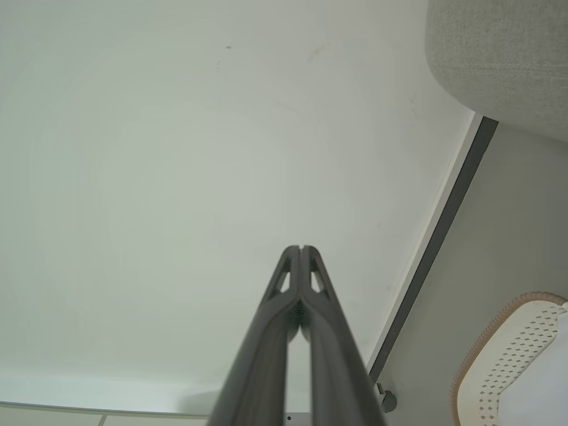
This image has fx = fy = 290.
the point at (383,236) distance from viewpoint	29.4 inches
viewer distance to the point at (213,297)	32.8 inches
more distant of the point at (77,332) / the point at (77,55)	The point at (77,332)
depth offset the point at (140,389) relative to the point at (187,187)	13.2 inches
